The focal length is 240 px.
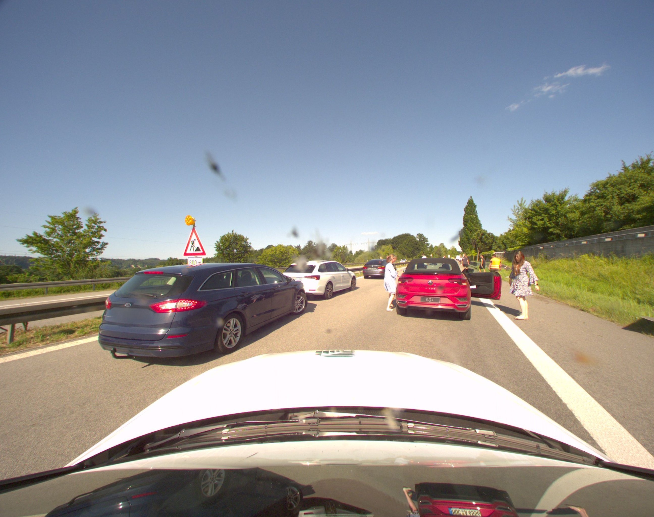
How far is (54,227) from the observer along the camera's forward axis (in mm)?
18650

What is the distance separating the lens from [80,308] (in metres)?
5.16

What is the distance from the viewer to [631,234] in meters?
12.4

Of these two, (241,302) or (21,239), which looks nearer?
(241,302)

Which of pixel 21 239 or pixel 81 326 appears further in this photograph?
pixel 21 239

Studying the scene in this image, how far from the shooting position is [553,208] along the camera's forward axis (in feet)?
73.9

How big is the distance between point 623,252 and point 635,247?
0.95 metres

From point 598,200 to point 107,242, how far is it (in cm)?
3645

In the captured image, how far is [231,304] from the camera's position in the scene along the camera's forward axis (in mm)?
4093

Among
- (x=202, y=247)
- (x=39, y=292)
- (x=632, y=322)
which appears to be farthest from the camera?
(x=39, y=292)

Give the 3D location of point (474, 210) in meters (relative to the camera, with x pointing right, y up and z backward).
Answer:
(32.56, 10.49, -55.67)

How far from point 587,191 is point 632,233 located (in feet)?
19.4

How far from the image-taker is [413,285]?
19.6 ft

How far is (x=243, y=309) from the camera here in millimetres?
4409

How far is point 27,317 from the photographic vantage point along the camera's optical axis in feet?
14.8

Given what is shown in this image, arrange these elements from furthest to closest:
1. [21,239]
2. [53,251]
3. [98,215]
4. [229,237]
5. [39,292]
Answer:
[229,237], [98,215], [53,251], [21,239], [39,292]

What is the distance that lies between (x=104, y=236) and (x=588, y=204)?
35812 millimetres

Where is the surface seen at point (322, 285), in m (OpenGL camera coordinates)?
(-0.32, -1.03, -8.92)

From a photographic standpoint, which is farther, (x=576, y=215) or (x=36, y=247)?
(x=36, y=247)

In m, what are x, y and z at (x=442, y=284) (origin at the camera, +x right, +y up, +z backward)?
(2.58, -0.63, -5.72)

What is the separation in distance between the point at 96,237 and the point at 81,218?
169cm

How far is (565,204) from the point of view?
861 inches

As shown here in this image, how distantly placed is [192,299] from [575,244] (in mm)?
24226
